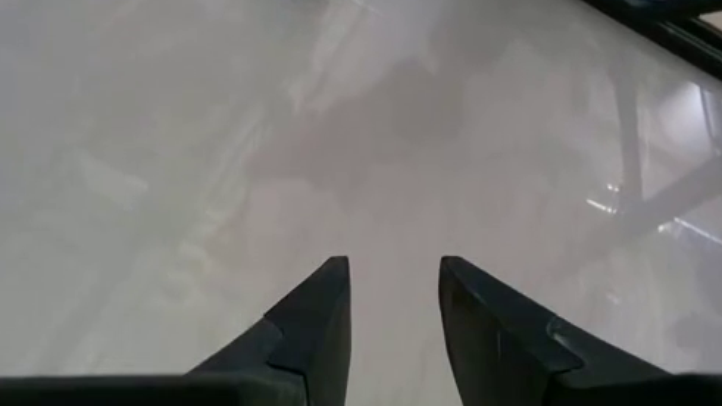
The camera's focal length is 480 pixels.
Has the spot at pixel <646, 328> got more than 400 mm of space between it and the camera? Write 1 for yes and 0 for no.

0

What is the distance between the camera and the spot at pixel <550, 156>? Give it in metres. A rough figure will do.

0.36 m

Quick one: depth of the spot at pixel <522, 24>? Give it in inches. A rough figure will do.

17 in

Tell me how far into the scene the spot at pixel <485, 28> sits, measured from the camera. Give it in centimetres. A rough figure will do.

42 cm

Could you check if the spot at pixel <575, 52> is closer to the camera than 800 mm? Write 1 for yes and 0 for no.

1

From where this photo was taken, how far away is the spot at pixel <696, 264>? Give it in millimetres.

357 mm

